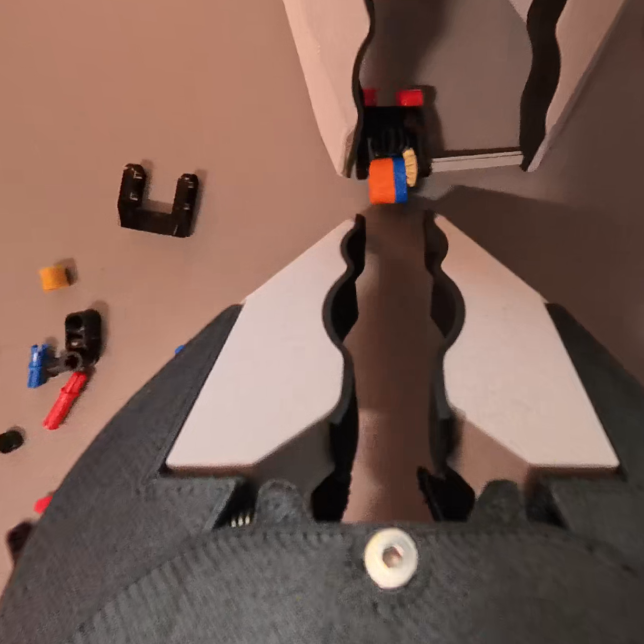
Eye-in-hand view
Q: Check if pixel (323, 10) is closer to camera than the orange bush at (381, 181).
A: yes
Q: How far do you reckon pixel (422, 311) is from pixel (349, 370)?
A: 8.0 centimetres
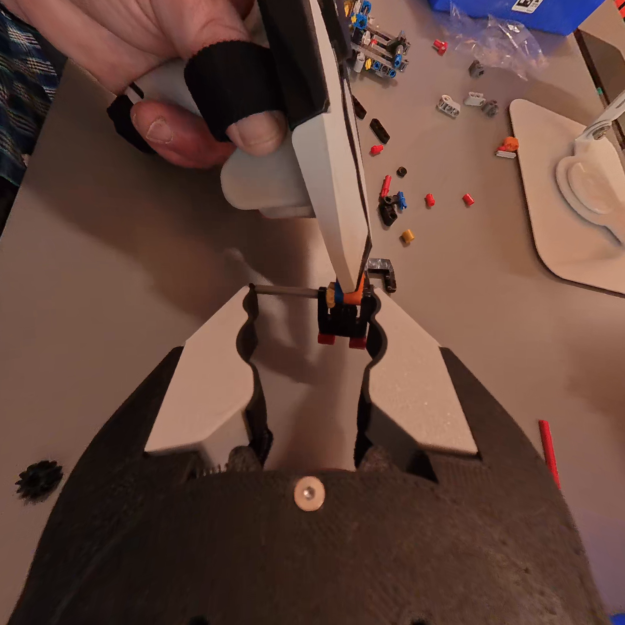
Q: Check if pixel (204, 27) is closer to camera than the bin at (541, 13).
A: yes
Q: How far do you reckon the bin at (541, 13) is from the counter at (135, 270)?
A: 58.3 centimetres
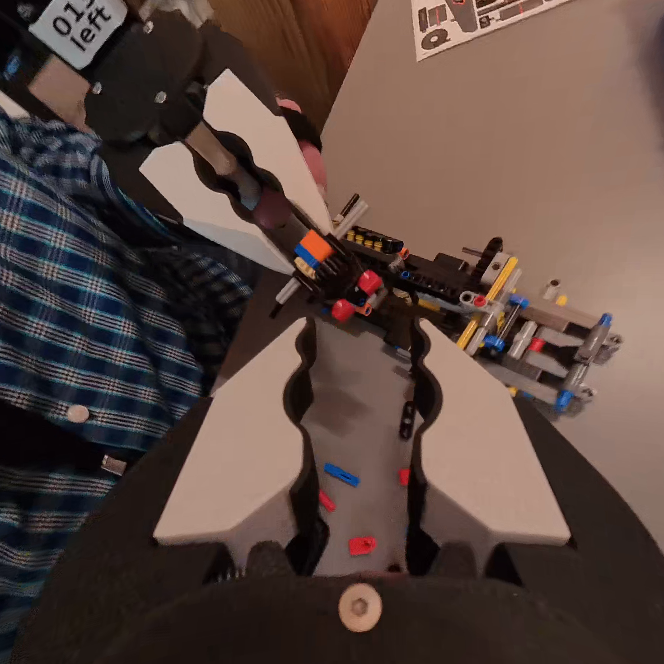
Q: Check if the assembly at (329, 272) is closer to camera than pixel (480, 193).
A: yes
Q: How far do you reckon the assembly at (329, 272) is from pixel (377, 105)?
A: 25.7 centimetres
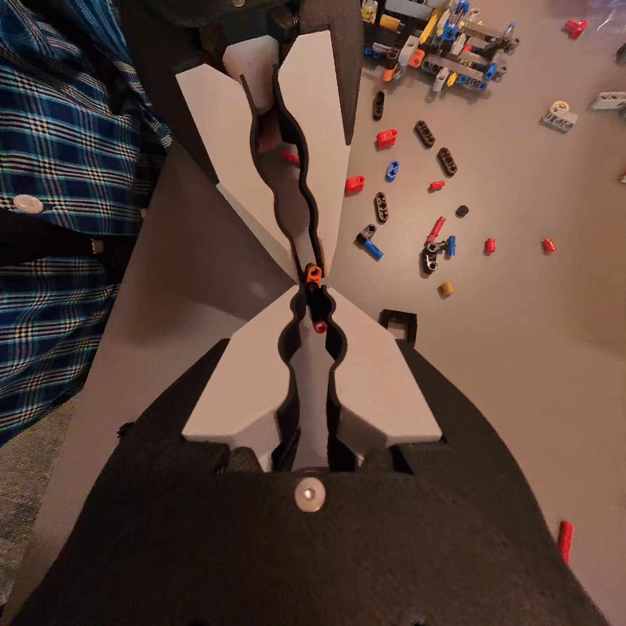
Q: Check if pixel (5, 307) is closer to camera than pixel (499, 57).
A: yes
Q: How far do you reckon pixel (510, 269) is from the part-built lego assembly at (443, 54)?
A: 18.8 centimetres
